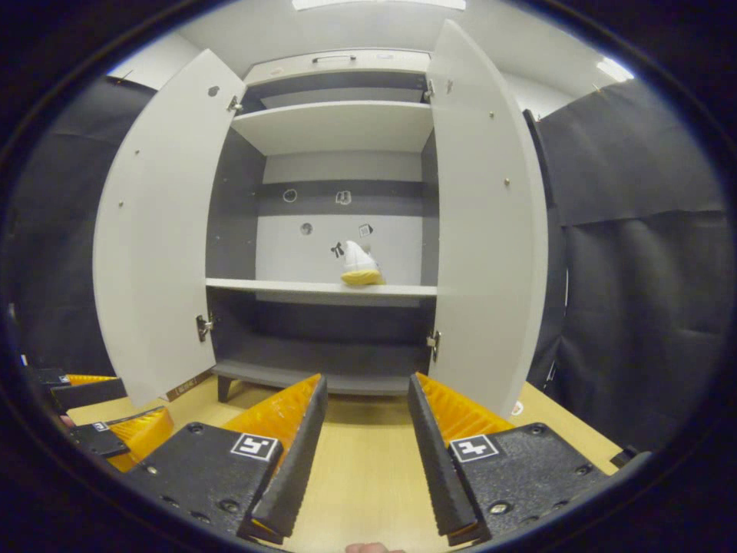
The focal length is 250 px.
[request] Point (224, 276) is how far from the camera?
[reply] Approximately 52.5 cm
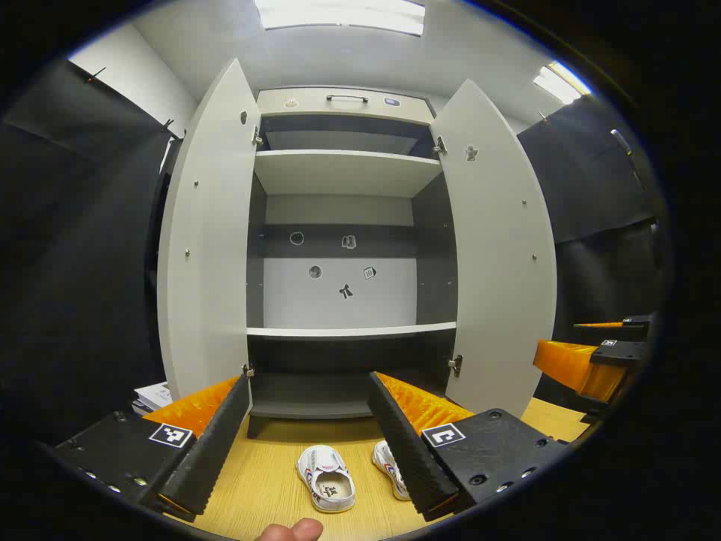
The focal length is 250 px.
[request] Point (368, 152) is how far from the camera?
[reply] Approximately 53.3 cm
